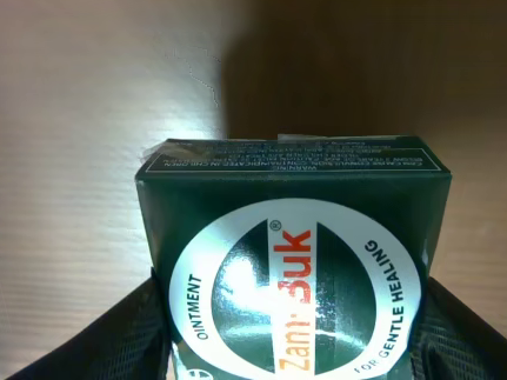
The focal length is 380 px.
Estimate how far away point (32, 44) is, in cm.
11.3
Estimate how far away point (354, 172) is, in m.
0.07
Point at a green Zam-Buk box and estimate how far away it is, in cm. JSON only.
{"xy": [292, 222], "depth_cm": 7.3}
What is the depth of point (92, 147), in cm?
12.7
